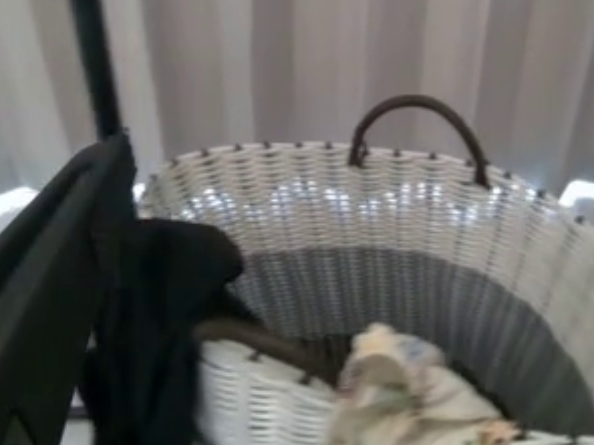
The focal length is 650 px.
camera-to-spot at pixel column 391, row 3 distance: 109.8 centimetres.
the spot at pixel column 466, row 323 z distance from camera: 78.6 centimetres.
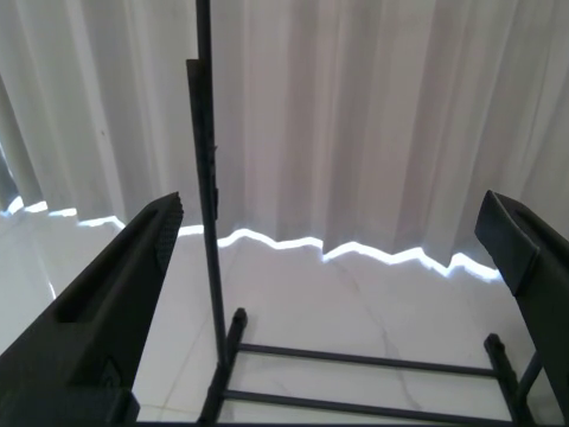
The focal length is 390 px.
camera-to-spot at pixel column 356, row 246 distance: 143.5 centimetres.
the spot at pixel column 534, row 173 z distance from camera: 118.3 centimetres.
